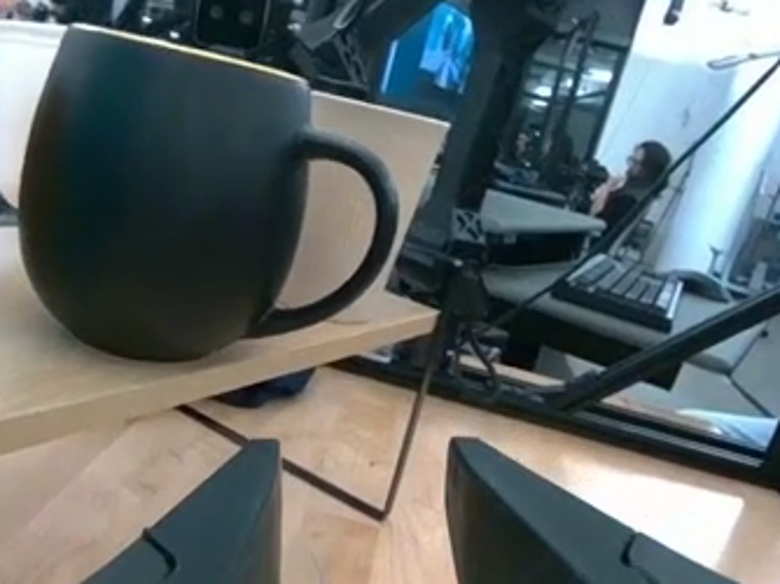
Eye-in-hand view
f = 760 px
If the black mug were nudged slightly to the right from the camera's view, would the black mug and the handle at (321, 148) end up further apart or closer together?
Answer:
Closer together.
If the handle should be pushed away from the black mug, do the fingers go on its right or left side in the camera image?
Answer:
Left.
